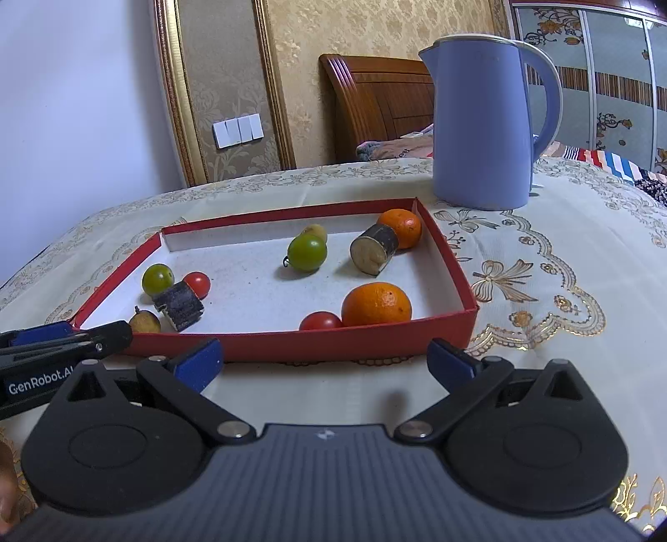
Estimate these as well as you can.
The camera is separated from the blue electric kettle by 13.3 inches.
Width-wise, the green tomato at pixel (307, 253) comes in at 1.4 inches.
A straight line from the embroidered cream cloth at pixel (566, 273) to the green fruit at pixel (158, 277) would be 15.3 inches long.
